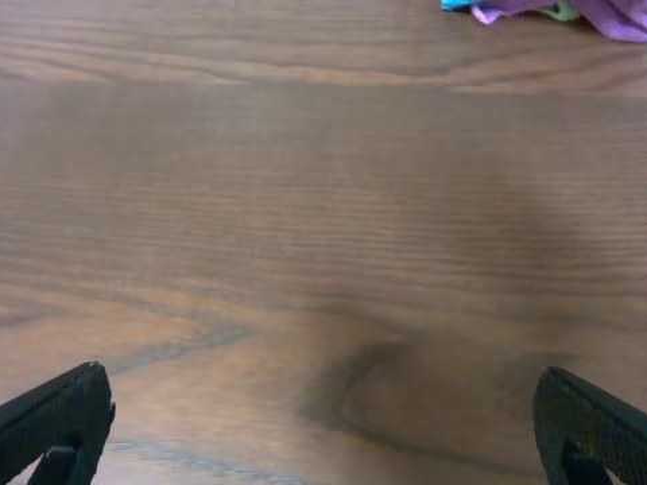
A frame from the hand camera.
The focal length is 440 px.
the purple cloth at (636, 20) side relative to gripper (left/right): right
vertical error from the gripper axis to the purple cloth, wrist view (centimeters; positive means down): -8.5
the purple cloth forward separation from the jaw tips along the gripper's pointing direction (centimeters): 26.0
